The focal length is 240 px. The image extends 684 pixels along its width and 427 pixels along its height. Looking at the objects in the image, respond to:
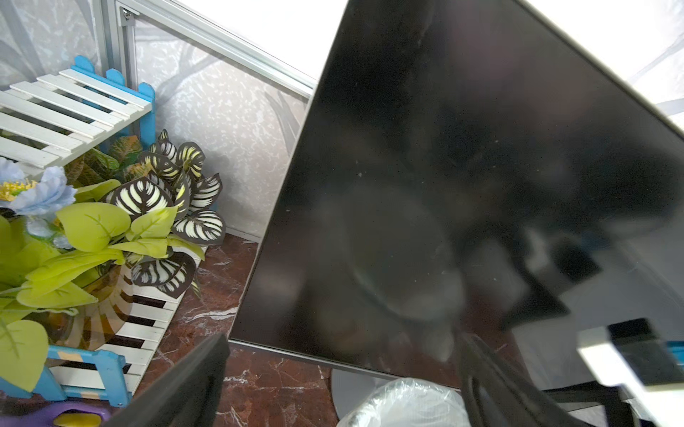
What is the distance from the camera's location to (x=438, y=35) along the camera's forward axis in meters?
0.09

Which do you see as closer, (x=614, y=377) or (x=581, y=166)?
(x=581, y=166)

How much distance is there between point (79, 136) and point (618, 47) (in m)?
0.78

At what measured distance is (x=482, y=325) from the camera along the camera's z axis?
0.796 ft

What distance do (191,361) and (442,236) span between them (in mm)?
150

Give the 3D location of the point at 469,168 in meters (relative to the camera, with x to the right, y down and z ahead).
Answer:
(0.070, -0.022, 0.131)

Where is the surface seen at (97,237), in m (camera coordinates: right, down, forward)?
(-0.229, 0.022, 0.226)

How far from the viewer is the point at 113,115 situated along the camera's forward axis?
31.4 cm

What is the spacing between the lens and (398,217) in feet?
0.51

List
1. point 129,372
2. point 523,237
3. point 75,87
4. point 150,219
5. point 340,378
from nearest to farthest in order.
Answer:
point 523,237
point 150,219
point 75,87
point 129,372
point 340,378

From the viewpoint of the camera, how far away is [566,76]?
0.333 ft

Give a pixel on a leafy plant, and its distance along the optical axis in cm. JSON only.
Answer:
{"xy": [148, 196], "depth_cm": 24.8}

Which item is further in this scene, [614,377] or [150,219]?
[150,219]

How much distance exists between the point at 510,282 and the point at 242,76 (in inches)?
18.62

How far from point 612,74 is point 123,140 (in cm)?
50.1

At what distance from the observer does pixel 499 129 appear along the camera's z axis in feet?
0.38

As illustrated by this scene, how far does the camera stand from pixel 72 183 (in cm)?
26.3

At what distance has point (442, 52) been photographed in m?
0.10
